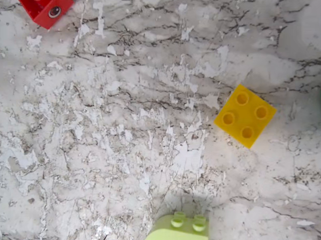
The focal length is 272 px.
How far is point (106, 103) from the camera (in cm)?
23.1
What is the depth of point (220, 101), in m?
0.214
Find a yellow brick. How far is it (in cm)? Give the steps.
Position in the image: (245, 115)
Endpoints: (226, 102), (263, 130)
Size in pixels = √((263 - 226)² + (130 - 102)²) = 46 px
Actual size ≈ 3.2 cm
Distance from the camera = focal length · actual size / size in pixels = 272 · 3.2 / 46 = 18.9 cm
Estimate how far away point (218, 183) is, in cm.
21.8
